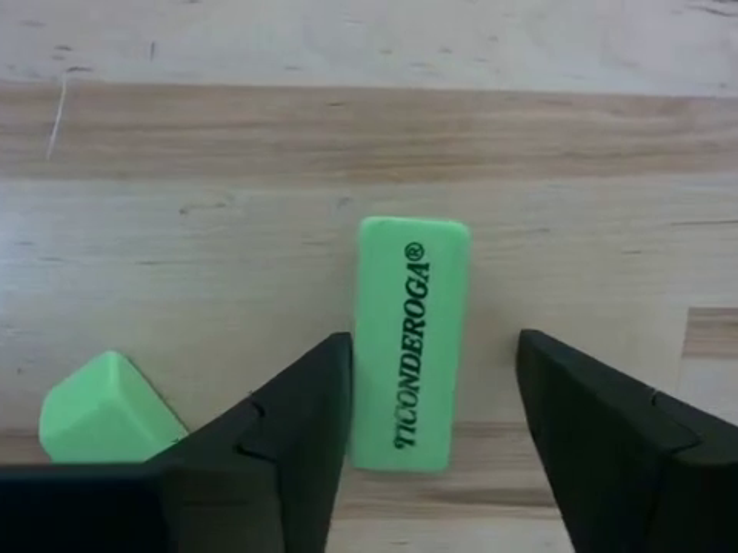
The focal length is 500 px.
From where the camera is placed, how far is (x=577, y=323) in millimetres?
109

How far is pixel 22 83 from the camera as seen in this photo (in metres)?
0.10

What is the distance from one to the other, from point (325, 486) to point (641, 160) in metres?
0.09

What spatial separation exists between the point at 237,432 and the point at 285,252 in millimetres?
49

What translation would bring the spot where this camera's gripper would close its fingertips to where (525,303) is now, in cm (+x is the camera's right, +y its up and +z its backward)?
(1.7, 1.2, 0.0)

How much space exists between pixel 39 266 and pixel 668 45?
137 millimetres

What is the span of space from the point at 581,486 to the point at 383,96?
0.08 m

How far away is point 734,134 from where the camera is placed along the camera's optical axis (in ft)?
0.32

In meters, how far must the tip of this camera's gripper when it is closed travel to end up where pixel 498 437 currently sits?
0.02

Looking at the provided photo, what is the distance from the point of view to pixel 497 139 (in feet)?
0.33

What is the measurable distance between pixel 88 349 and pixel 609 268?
11.6cm

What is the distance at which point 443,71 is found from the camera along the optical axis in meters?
0.10

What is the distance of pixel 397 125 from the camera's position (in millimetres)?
101

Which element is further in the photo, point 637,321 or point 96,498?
point 637,321

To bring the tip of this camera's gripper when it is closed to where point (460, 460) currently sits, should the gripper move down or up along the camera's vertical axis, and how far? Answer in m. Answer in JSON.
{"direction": "down", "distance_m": 0.025}

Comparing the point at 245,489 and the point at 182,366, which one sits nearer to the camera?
the point at 245,489

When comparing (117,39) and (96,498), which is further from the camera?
(117,39)

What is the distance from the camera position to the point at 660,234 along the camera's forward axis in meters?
0.10

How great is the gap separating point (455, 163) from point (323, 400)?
55 mm

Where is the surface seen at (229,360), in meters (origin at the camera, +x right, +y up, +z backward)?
(-0.031, -0.019, -0.114)

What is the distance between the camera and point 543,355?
0.09 m

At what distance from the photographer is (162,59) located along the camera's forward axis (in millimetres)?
101

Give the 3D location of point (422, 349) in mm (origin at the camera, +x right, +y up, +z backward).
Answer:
(10, -14, -97)

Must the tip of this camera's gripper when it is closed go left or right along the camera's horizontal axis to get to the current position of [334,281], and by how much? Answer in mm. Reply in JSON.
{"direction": "left", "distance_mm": 24}

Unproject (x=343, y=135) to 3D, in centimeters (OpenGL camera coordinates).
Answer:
(-0.5, 2.8, -10.2)
